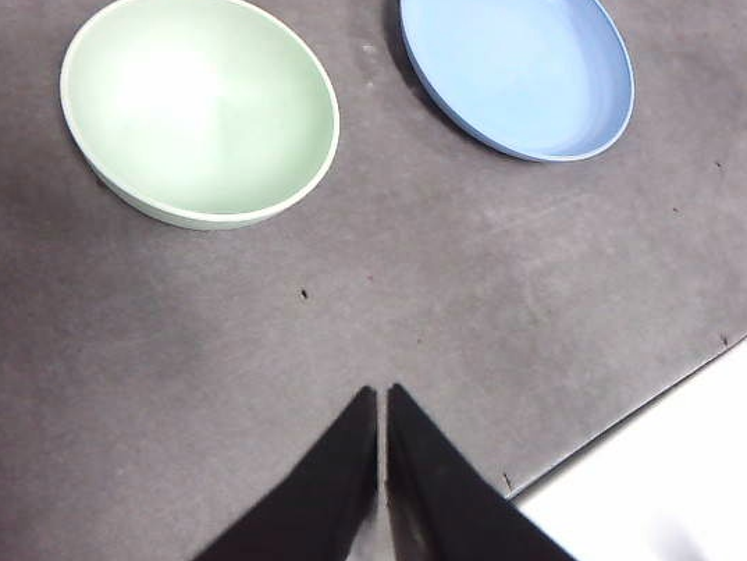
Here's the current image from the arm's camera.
Which side edge, right or left, would the green bowl near (201,109) leave the frame through if it took the shortest horizontal path out?
Left

Sliding the camera sideways to centre the blue plate near (516,50), which way should it move, right or left?
Right

